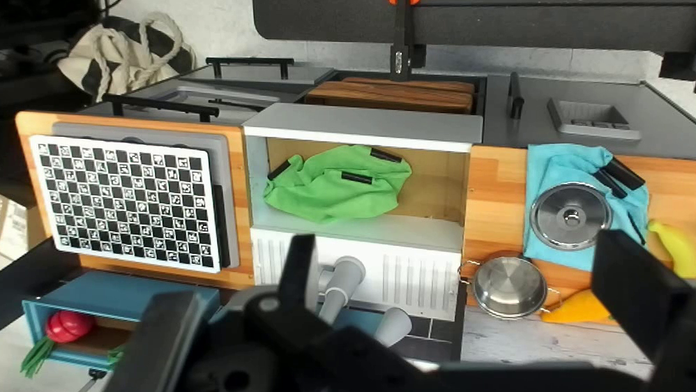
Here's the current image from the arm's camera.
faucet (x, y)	(345, 277)
